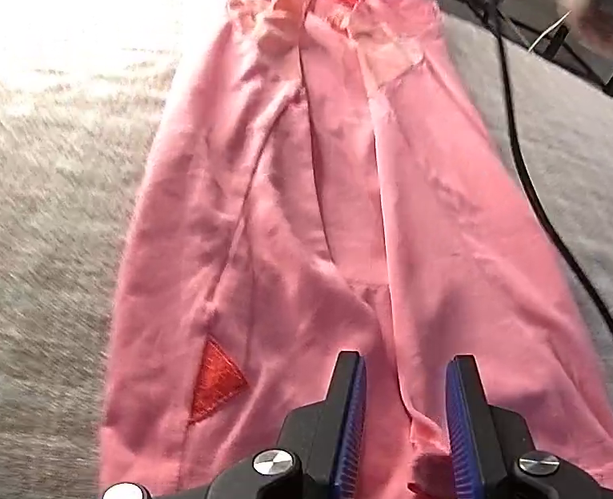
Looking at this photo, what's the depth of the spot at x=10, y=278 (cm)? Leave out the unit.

18.4

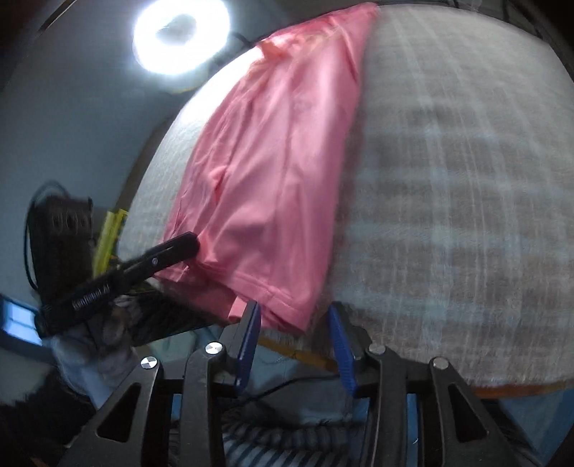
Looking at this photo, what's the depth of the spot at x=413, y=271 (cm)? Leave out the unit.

11.7

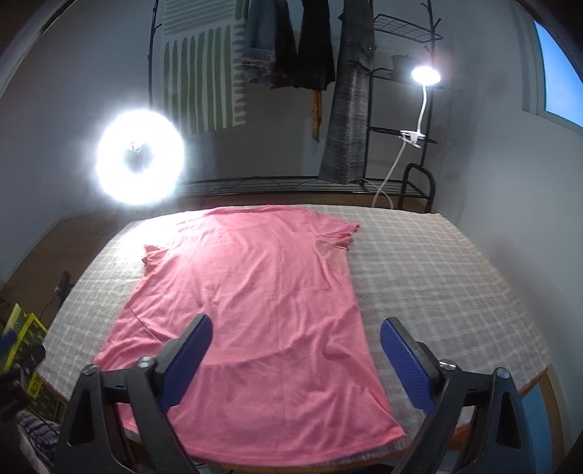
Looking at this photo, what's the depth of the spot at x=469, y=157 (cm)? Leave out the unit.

94.5

